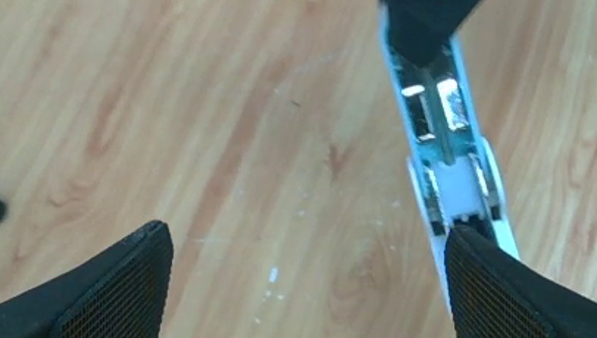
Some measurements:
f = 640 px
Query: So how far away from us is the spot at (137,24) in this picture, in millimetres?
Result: 448 mm
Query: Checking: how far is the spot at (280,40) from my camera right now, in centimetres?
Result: 41.3 cm
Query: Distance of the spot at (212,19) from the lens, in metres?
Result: 0.433 m
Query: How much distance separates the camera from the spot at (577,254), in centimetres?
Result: 32.2 cm
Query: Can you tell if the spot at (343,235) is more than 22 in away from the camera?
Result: no
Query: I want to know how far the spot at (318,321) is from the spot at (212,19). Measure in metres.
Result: 0.215 m
